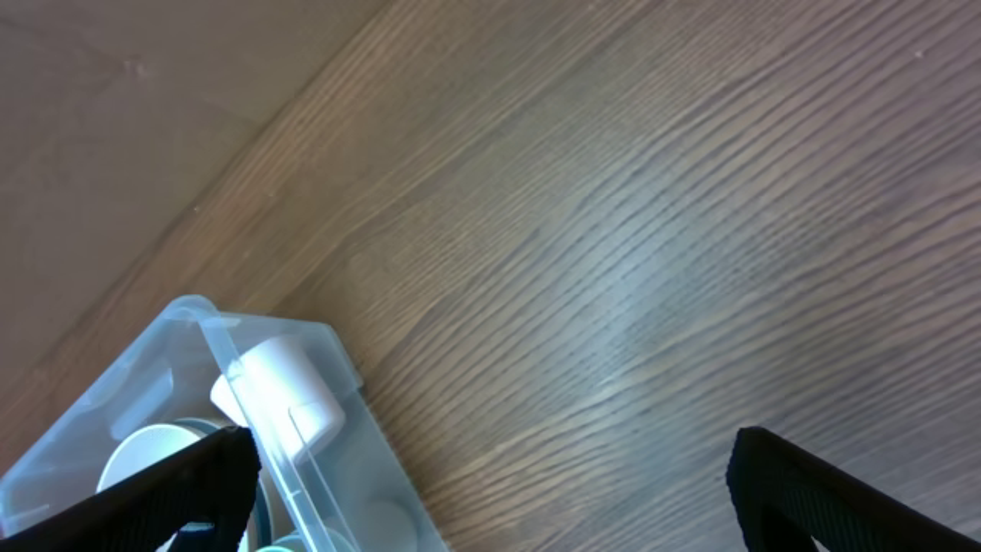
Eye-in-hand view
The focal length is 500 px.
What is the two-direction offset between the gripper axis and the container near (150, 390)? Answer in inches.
left: 10.4 in; down: 6.8 in
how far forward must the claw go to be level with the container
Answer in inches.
about 9.5 in
